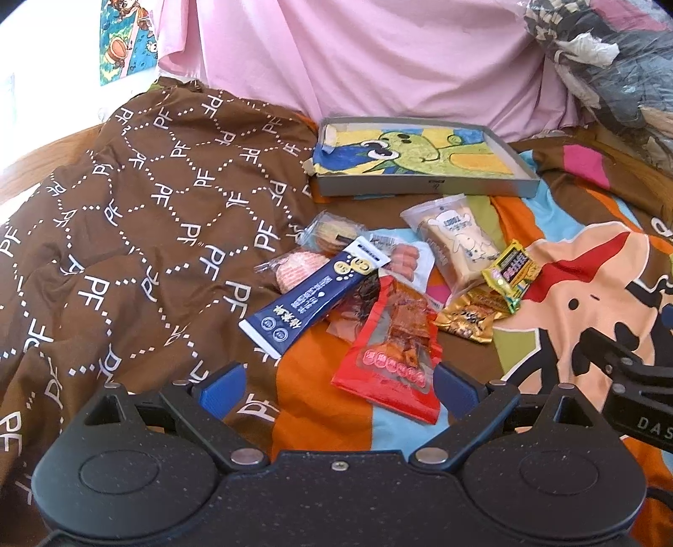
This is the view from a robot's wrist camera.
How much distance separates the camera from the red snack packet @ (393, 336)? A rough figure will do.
Around 24 cm.

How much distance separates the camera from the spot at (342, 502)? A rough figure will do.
Around 5 cm.

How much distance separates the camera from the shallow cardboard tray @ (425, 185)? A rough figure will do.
Around 41 cm.

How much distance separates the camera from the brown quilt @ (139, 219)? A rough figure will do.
Around 31 cm.

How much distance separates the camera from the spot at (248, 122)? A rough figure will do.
Around 41 cm.

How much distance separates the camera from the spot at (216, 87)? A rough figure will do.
Around 50 cm.

